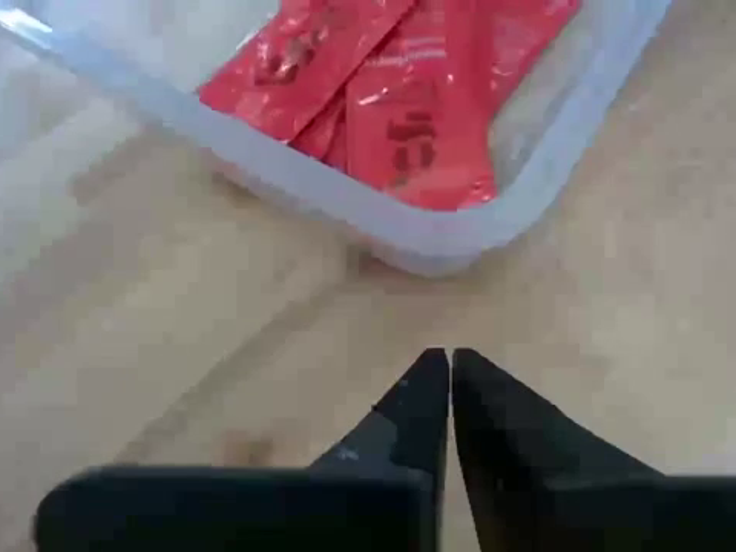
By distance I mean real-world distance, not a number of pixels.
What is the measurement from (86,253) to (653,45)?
244 millimetres

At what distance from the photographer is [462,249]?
10.5cm

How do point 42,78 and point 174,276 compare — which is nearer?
point 174,276

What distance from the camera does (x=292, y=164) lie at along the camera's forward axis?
0.116 m

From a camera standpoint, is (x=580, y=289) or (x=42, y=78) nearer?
(x=580, y=289)

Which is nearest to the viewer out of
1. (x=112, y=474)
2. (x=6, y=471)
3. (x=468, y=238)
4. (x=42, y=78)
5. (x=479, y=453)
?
(x=112, y=474)

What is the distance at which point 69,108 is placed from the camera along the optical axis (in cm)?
22.1

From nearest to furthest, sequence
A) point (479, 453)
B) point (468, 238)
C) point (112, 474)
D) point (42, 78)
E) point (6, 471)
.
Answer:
point (112, 474), point (479, 453), point (468, 238), point (6, 471), point (42, 78)

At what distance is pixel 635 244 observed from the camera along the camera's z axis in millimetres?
173

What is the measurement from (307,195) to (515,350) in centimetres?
9.1

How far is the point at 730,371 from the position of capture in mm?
154

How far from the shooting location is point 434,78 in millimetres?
192

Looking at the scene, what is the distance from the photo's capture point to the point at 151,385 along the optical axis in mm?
169

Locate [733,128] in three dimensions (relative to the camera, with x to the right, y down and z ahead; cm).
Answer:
(14.1, -5.7, 18.5)

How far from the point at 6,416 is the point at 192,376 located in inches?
2.49

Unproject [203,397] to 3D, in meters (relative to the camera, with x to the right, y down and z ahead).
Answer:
(-0.055, 0.040, 0.166)

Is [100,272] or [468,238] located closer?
[468,238]

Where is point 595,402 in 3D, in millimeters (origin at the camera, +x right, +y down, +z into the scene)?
(73, 40, 155)

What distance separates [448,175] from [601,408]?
0.304ft

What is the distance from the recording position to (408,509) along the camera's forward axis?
1.36 inches

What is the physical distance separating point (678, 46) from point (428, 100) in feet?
0.366

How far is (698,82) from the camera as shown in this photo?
0.194 m
